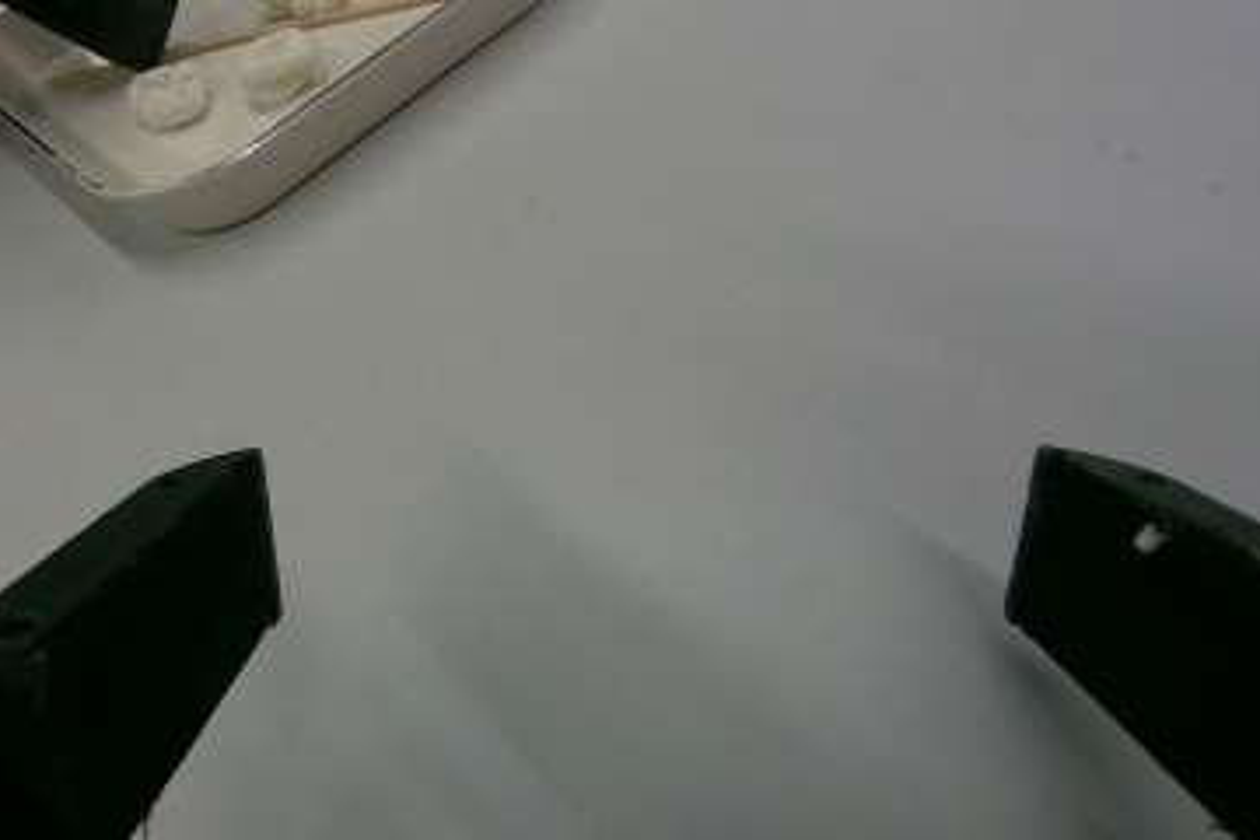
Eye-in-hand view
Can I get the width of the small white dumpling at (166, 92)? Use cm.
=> 2.2 centimetres.
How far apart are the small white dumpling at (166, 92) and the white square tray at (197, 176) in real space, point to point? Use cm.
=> 6.2 centimetres.
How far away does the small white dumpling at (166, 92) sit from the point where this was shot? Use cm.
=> 20.6 centimetres.
